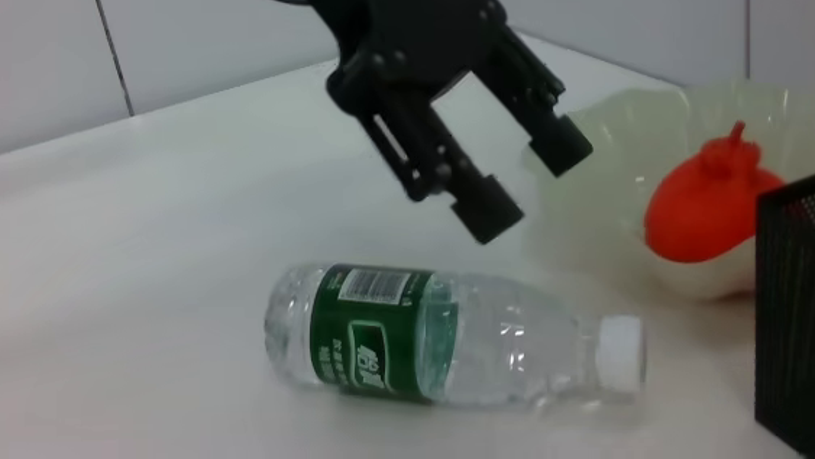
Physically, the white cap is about 3.2 centimeters in length.
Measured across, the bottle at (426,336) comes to 5.8 centimeters.
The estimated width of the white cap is 2.1 centimeters.
